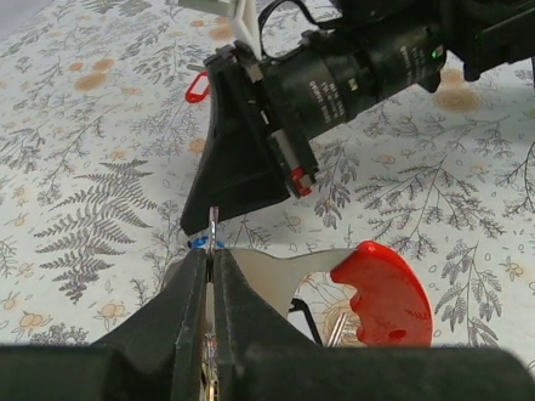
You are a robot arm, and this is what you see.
[request] The red tag at pixel (197, 94) is the destination. Which way should the red grip at pixel (391, 304) be pushed: left or right?
[reply] left
[request] is the red grip at pixel (391, 304) down or up from the red tag at pixel (197, 94) in the frame
[reply] down
[request] Quick one: is the red grip at pixel (391, 304) closer to the lens than the red tag at pixel (197, 94), or farther?
[reply] closer
